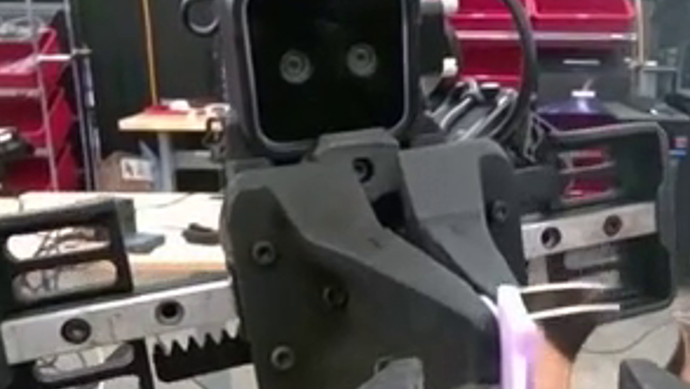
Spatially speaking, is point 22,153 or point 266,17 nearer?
point 266,17

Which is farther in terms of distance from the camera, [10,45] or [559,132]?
[10,45]

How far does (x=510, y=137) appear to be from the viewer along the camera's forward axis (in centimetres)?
20.6

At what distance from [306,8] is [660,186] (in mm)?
112

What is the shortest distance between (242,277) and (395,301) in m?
0.040

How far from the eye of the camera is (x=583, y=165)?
21.1 centimetres

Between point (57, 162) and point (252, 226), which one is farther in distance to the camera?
point (57, 162)

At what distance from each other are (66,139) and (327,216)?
4799mm

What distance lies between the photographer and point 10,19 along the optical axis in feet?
15.584

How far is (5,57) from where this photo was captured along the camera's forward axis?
15.241 feet

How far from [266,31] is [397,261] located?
0.078 metres

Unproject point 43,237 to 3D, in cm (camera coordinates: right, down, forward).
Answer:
(-6.8, 1.1, 18.6)

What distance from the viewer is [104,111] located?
4.788 metres

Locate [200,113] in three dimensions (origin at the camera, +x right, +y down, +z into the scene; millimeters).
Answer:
(-782, -440, 4464)

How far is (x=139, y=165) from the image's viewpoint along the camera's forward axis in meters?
4.518

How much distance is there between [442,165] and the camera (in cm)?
17.8

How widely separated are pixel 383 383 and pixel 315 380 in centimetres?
8.2

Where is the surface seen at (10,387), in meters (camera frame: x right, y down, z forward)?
(-0.073, 0.043, 0.176)

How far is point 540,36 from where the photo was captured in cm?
410.8

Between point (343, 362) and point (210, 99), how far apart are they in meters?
4.628

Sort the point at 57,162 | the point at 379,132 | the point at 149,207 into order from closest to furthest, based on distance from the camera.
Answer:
the point at 379,132
the point at 149,207
the point at 57,162

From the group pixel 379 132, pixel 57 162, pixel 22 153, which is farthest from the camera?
pixel 57 162

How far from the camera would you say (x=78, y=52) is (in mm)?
4663
